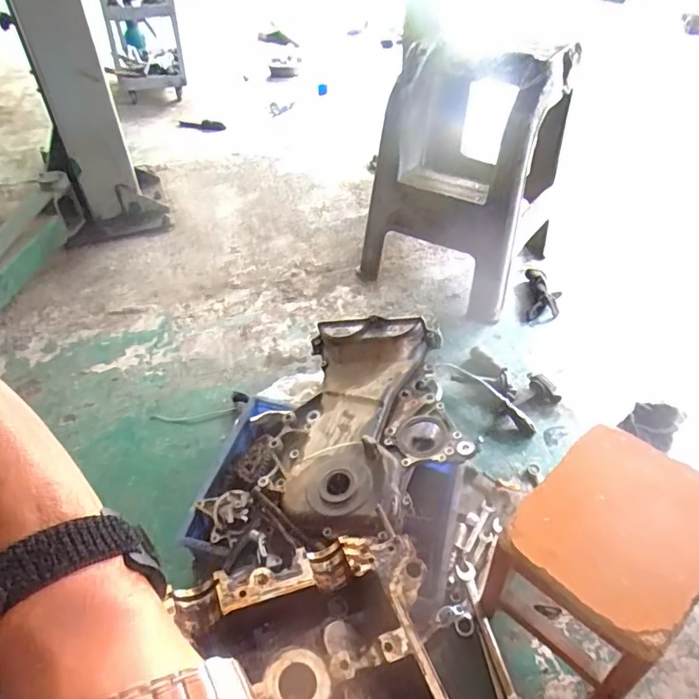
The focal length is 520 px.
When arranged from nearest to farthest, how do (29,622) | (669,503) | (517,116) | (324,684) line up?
1. (29,622)
2. (324,684)
3. (669,503)
4. (517,116)

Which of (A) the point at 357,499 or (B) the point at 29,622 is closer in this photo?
(B) the point at 29,622

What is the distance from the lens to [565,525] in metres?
0.734

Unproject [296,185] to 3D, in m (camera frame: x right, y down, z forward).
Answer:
(-0.201, -0.622, 1.970)

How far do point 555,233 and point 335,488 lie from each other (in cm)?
110.6

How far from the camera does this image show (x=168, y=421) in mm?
1158

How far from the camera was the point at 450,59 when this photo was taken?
47.71 inches

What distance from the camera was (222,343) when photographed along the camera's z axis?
1.338 metres

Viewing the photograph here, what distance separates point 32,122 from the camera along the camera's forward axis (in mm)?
2341

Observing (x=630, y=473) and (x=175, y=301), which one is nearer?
(x=630, y=473)

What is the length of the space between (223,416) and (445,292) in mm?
719

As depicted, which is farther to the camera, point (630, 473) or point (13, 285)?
point (13, 285)

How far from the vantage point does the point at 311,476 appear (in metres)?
0.811

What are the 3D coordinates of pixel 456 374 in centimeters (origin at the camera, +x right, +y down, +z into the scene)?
(25.1, 5.9, 121.7)

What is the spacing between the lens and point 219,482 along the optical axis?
93.7cm

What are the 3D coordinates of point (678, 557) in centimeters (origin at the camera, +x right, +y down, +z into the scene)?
(43.4, 27.5, 68.7)

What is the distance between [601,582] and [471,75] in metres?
1.169

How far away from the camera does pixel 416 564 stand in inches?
15.67

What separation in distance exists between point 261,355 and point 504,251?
654 millimetres

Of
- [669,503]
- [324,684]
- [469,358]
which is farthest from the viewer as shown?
[469,358]

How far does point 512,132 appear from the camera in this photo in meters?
1.149

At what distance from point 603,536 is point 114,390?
1.062 m

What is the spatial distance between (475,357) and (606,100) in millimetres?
766
